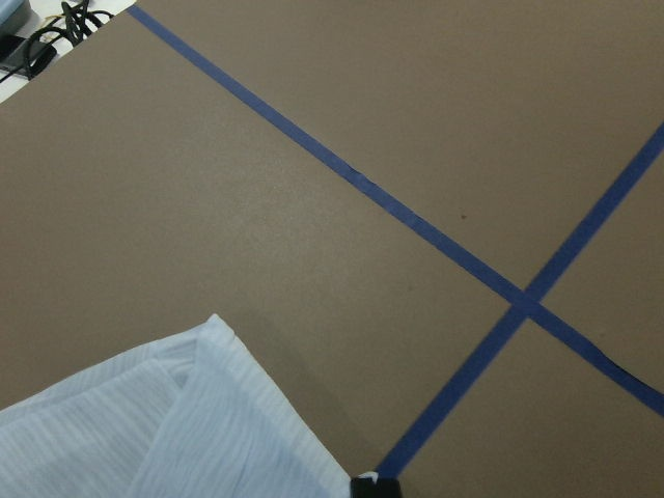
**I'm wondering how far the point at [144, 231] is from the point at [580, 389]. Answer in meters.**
0.271

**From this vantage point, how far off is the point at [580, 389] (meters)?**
0.238

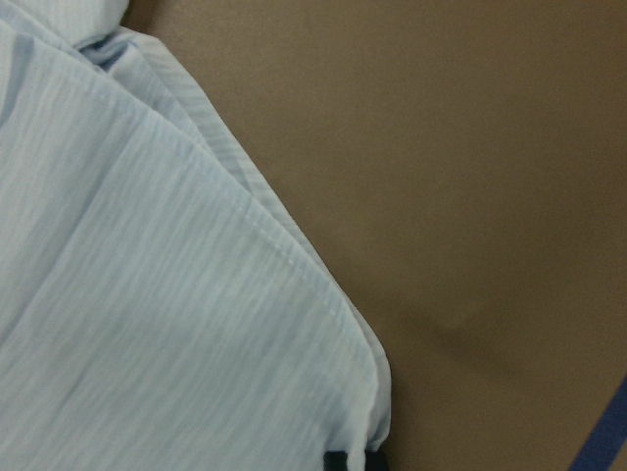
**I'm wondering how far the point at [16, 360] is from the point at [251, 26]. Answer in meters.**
0.155

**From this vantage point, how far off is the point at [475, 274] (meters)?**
0.158

